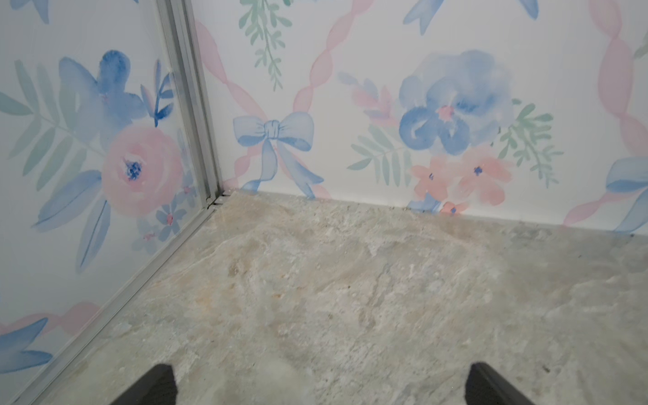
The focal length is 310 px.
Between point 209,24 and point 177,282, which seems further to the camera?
point 209,24

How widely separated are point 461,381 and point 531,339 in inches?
3.54

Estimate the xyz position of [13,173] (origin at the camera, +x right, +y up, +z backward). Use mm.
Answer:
(-282, 25, -276)

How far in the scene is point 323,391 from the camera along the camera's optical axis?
0.254 metres

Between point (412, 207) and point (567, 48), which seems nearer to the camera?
point (567, 48)

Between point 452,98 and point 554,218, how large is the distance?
0.783ft

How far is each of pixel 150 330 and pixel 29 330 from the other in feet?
0.383

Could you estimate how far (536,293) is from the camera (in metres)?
0.337

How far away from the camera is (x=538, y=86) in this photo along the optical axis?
40.2cm

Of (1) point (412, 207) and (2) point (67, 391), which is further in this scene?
(1) point (412, 207)

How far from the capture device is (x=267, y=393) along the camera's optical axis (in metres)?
0.252

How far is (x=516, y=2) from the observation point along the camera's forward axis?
1.199 ft

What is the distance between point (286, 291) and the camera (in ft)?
1.122

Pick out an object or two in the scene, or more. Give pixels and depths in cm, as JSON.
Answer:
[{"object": "flowered walls", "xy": [412, 42], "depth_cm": 40.9}]

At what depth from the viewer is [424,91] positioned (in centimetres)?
43.5

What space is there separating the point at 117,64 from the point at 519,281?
53.3 centimetres

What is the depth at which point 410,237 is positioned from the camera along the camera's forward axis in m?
0.421

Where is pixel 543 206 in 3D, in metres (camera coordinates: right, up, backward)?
(0.332, -0.006, -0.466)
